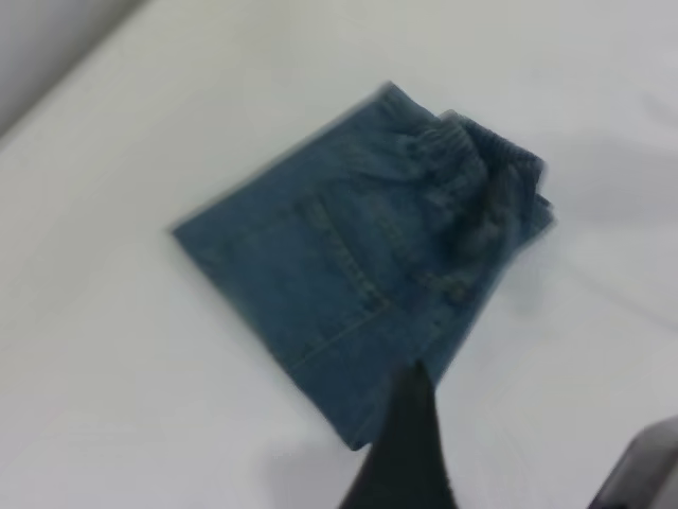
[request] Which object has the greater depth, the spot at pixel (598, 23) or the spot at pixel (9, 259)? Answer in a sentence.
[reply] The spot at pixel (598, 23) lies farther out.
[request] Estimate depth: the spot at pixel (450, 401). Report lengths in m. Tell me briefly.
[reply] 0.504 m, roughly.
[request] how far between the spot at pixel (463, 93) and the spot at pixel (125, 203)
Report lengths in m. Tell me briefly.
[reply] roughly 0.317 m
[request] Give me the depth of the spot at pixel (125, 203). Report lengths in m. Tell me briefly.
[reply] 0.562 m, roughly.
[request] Guess how far the spot at pixel (463, 93) is from the lens. Report lengths in m. Answer in a sentence.
[reply] It's about 0.596 m away.
[request] In this picture, how far from the camera is the spot at pixel (101, 212)? Report lengths in m. Answer in a sentence.
[reply] That's 0.560 m.
